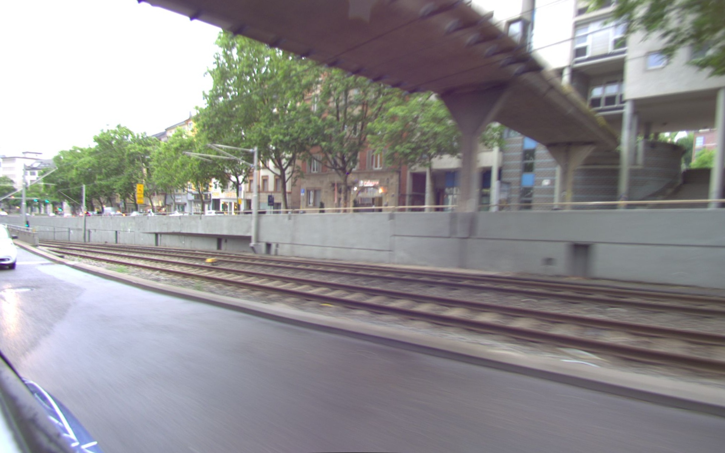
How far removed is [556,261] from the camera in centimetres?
1100

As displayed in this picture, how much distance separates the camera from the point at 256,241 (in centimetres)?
2092

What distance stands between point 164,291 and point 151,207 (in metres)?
71.2

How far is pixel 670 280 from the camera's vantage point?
9358 millimetres

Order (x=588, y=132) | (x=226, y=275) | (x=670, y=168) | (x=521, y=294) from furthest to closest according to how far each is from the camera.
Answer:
1. (x=670, y=168)
2. (x=588, y=132)
3. (x=226, y=275)
4. (x=521, y=294)

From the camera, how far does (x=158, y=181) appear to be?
62.3 metres

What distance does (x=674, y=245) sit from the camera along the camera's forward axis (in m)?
9.32

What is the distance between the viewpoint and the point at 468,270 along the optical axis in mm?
12705

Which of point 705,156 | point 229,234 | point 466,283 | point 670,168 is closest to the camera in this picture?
point 466,283

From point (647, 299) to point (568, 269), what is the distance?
271 centimetres

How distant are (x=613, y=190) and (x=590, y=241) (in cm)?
1800

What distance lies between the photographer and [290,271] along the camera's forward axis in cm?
1362

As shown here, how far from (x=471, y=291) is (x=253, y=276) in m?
8.10

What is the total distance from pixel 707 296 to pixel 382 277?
7996 mm

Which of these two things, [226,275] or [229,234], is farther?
[229,234]

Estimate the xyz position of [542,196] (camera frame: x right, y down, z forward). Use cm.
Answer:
(1351, -203, 2749)

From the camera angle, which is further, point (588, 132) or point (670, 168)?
point (670, 168)

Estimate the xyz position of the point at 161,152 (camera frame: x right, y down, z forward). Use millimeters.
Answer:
(-32568, -11787, 62903)

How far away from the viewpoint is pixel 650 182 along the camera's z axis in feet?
80.4

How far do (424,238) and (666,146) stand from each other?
21445mm

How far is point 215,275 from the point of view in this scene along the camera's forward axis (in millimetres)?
14064

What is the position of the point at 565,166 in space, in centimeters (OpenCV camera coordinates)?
(1184, -323, 2137)

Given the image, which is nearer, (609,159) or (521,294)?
(521,294)
